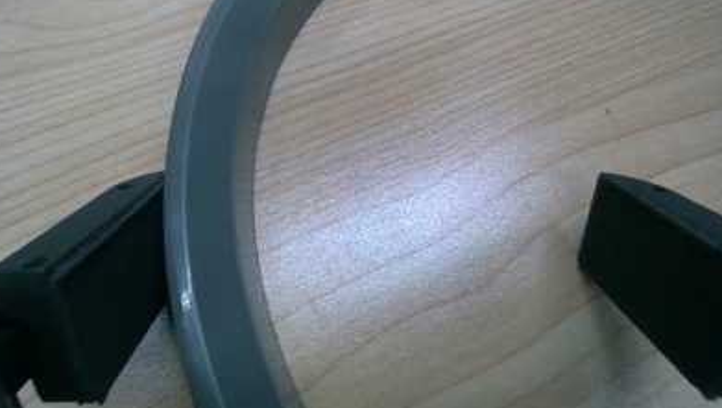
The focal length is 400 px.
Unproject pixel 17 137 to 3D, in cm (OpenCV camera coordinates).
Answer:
(-9.2, -1.8, 10.6)

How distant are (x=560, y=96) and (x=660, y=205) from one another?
0.056m

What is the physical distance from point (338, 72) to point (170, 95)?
0.048 m

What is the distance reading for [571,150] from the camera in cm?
10.9

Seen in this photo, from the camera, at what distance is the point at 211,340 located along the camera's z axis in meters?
0.065

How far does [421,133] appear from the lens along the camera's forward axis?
4.31 inches

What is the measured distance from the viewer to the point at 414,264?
9.6 centimetres

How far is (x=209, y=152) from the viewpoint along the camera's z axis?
7.8cm

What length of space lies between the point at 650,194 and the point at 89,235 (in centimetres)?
9.6

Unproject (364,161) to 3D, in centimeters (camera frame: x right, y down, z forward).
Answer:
(0.1, -1.1, 10.6)

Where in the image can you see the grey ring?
[209, 207]

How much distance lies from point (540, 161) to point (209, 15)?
90 millimetres

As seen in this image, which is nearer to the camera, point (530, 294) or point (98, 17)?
point (530, 294)

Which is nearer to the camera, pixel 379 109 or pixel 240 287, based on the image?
pixel 240 287

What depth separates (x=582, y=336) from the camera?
9.1 cm

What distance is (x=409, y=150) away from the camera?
107 millimetres

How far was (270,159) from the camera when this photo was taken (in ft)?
0.346

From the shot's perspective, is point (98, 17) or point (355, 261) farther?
point (98, 17)
